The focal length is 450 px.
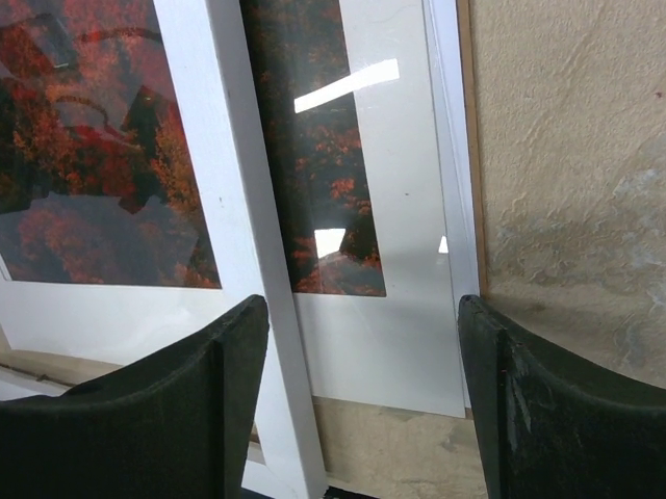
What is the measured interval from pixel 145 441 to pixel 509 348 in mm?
72

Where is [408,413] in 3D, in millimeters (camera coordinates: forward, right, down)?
(182, 31, 67)

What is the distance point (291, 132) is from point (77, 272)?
0.16m

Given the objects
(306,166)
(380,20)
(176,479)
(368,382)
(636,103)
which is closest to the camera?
(176,479)

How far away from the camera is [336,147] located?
0.15m

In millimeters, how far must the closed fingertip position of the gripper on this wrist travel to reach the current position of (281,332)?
47

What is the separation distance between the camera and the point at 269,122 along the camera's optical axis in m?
0.16

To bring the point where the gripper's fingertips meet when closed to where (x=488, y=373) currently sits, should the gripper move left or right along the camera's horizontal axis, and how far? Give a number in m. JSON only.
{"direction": "right", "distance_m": 0.029}

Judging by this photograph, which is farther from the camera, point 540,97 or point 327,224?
point 327,224

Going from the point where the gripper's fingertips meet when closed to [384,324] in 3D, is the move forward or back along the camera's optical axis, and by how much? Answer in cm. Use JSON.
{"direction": "forward", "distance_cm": 2.2}

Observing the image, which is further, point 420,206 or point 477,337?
point 420,206

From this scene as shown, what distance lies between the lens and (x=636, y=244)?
121 millimetres

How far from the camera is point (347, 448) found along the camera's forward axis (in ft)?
0.68

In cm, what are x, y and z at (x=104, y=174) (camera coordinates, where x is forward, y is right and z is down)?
(21.4, -10.4, -3.4)

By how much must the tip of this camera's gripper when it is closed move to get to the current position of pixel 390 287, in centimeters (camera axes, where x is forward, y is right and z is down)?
(1.5, 1.1, -0.4)

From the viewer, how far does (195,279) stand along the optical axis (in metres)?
0.21

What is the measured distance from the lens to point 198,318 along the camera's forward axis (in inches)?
8.70

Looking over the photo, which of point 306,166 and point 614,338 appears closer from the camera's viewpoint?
point 614,338

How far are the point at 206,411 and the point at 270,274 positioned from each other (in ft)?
0.27

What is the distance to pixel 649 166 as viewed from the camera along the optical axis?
113 mm

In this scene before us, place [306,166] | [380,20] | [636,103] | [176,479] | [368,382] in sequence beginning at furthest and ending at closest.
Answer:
[368,382] → [306,166] → [380,20] → [636,103] → [176,479]

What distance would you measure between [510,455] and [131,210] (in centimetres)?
18.8

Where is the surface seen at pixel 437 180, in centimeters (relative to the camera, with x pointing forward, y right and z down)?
(14.2, 3.3, -2.2)

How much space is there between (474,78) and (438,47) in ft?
0.04

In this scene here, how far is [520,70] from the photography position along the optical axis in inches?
4.75

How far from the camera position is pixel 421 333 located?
165mm

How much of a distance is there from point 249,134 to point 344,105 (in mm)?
35
